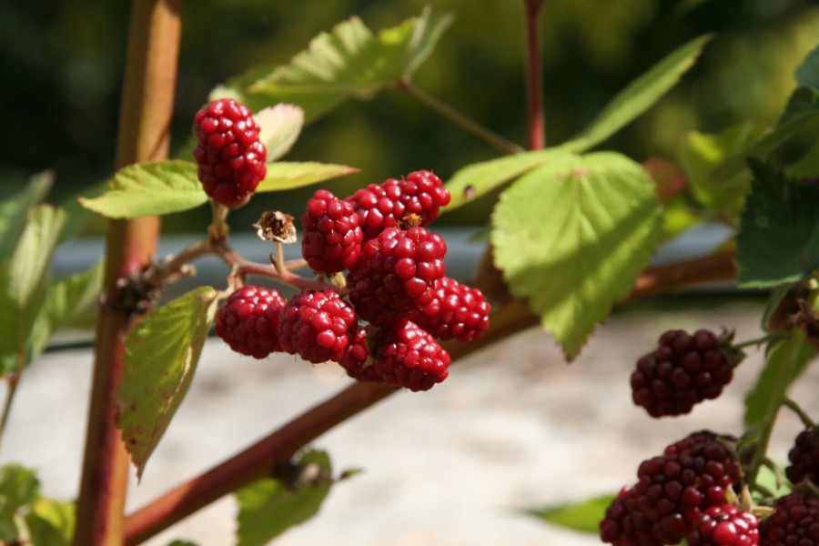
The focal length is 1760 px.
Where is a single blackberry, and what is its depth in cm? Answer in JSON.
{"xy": [682, 372], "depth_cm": 35.0}
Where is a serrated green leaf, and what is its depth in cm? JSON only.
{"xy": [342, 65], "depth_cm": 44.0}
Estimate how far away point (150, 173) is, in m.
0.34
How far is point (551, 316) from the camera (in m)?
0.39
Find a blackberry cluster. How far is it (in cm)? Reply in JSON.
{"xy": [378, 288], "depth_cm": 30.0}
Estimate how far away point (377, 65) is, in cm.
44.8
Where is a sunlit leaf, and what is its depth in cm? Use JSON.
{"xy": [577, 239], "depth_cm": 39.6}
